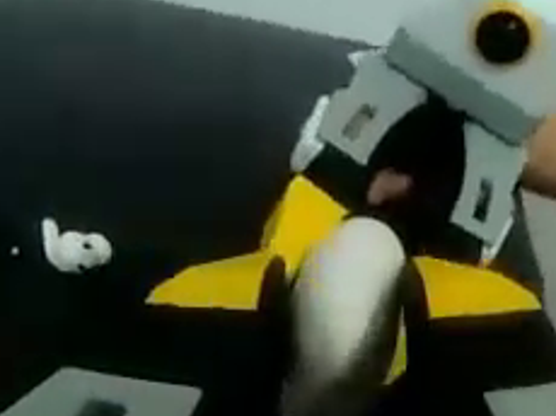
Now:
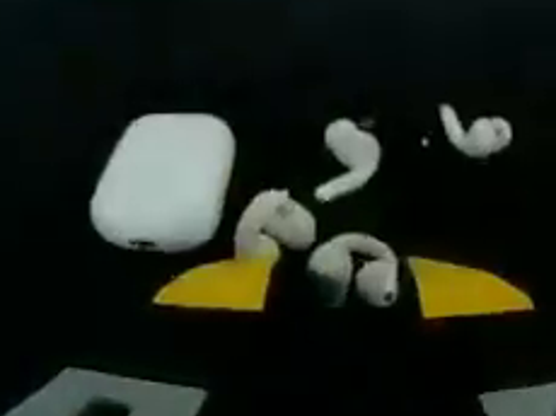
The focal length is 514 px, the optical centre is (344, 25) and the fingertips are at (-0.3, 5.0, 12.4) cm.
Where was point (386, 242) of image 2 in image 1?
out of view
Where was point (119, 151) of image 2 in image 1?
out of view
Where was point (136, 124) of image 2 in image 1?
out of view
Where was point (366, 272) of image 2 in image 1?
out of view
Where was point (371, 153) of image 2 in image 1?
out of view
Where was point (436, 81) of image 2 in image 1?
[60, 198]
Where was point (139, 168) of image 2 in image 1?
out of view
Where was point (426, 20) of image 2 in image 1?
[71, 145]
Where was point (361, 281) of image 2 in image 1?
out of view
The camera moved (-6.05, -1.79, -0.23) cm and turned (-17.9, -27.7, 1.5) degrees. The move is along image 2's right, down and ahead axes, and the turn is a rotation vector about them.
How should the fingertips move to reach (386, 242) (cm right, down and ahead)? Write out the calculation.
In image 1: out of view, so can't triangulate
Depth by eye ≈ 15.4 cm
Right of the camera ≈ 1.3 cm
Down from the camera ≈ 7.0 cm
From the fingertips = (right, down, depth) - fingertips = (1.3, 7.0, 15.4) - (-0.3, 5.0, 12.4) = (1.6, 2.0, 3.0) cm
Between the fingers? no
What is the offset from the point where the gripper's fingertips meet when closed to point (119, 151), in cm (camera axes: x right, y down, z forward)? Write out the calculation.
In image 1: out of view, so can't triangulate
Depth by eye ≈ 16.5 cm
Right of the camera ≈ -7.9 cm
Down from the camera ≈ 4.4 cm
From the fingertips = (right, down, depth) - fingertips = (-7.9, 4.4, 16.5) - (-0.3, 5.0, 12.4) = (-7.6, -0.6, 4.1) cm
Between the fingers? no
